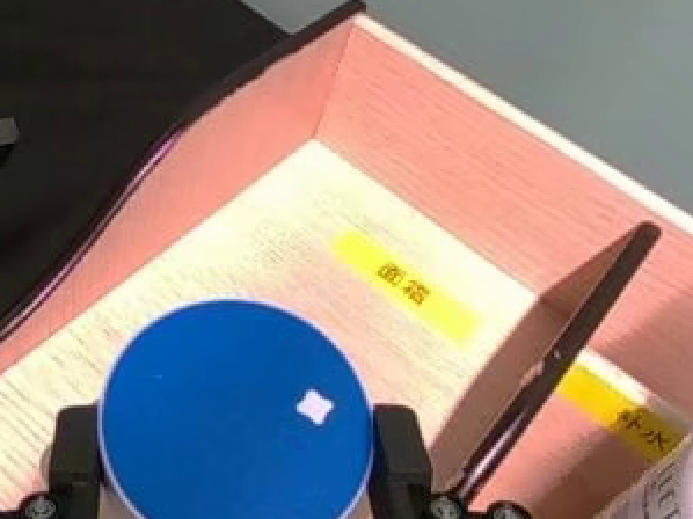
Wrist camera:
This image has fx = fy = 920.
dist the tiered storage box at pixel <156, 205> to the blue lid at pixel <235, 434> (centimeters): 10.4
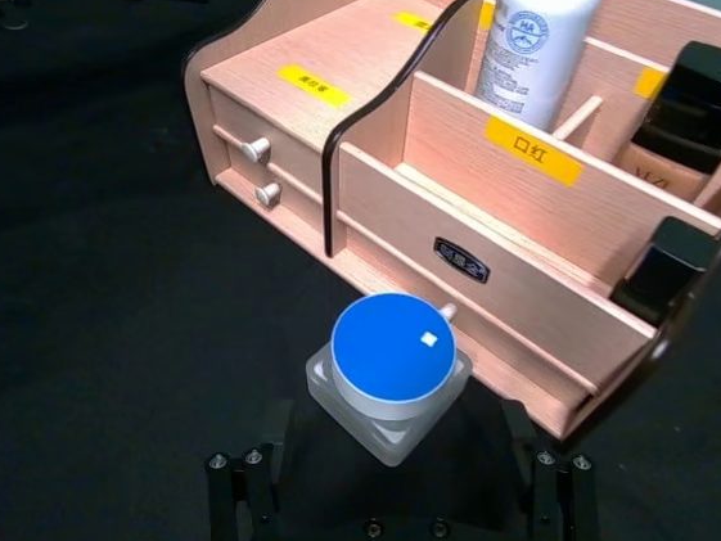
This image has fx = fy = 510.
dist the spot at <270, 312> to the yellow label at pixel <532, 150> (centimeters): 16.4
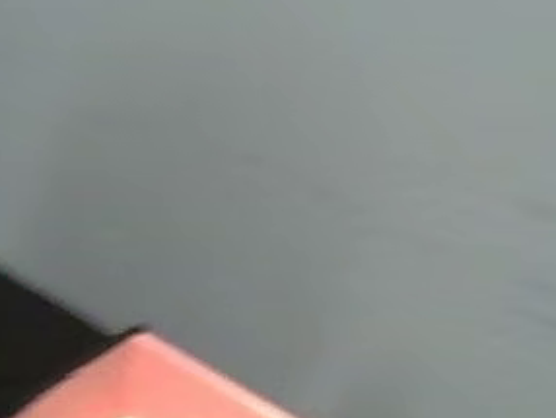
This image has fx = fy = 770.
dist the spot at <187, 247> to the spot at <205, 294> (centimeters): 3.6
